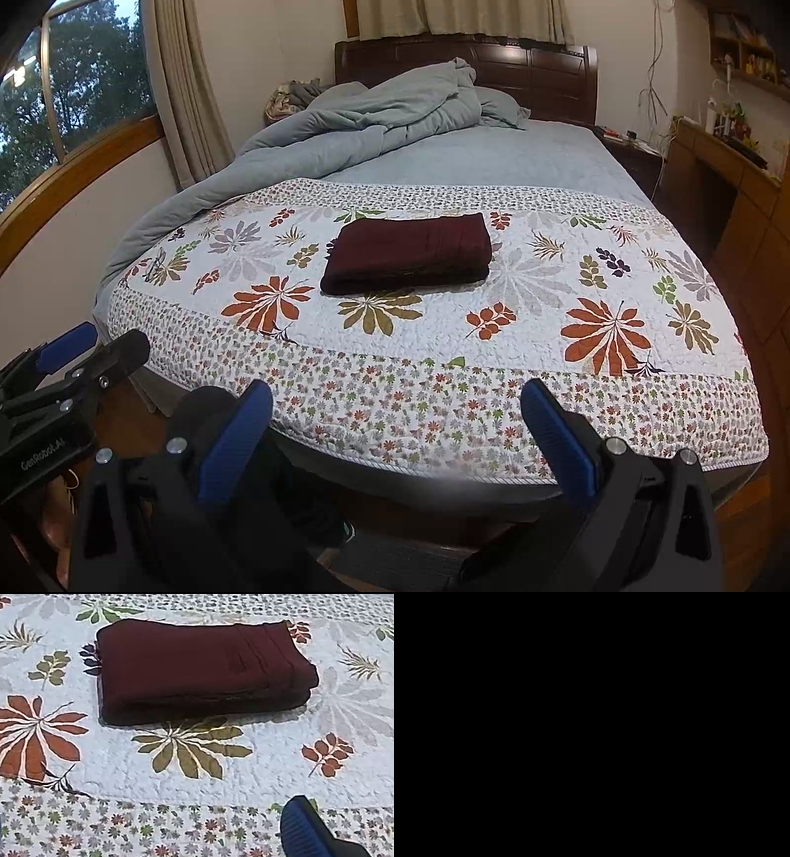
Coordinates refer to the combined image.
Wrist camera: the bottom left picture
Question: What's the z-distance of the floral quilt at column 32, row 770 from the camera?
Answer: 46.0 centimetres

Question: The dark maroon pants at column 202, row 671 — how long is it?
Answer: 30.7 centimetres

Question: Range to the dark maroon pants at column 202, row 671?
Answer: 56.5 centimetres

